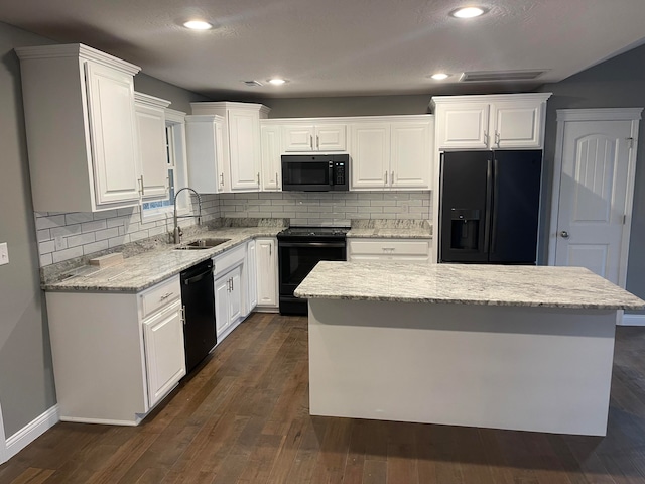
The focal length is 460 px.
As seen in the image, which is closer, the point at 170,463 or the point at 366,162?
the point at 170,463

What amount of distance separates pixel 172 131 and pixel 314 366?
9.47ft

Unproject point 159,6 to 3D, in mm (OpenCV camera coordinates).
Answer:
(-806, -1165, 2275)

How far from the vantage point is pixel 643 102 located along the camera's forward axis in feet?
14.3

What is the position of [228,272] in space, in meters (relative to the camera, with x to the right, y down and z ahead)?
(-0.86, 0.28, 4.17)

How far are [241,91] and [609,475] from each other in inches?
170

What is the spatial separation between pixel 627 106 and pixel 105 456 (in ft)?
16.8

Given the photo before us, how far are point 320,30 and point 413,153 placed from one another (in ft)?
7.81

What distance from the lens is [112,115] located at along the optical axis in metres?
2.85

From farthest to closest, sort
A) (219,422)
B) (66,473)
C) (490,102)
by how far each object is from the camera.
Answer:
(490,102)
(219,422)
(66,473)

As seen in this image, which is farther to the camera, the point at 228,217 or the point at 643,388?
the point at 228,217

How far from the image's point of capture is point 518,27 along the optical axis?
267cm

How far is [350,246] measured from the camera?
15.7ft

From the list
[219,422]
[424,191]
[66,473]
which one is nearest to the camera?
[66,473]

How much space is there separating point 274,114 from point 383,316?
330cm

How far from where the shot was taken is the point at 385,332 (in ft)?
9.02

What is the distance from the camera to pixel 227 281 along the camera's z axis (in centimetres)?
415

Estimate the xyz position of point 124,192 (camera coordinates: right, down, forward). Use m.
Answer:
(-1.29, -0.33, 3.00)

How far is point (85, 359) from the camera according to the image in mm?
2797

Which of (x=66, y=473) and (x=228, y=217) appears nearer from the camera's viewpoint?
(x=66, y=473)

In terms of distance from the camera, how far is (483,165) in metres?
4.30

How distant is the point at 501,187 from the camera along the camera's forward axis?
4.30 metres

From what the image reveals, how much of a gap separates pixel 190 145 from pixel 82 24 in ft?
6.84
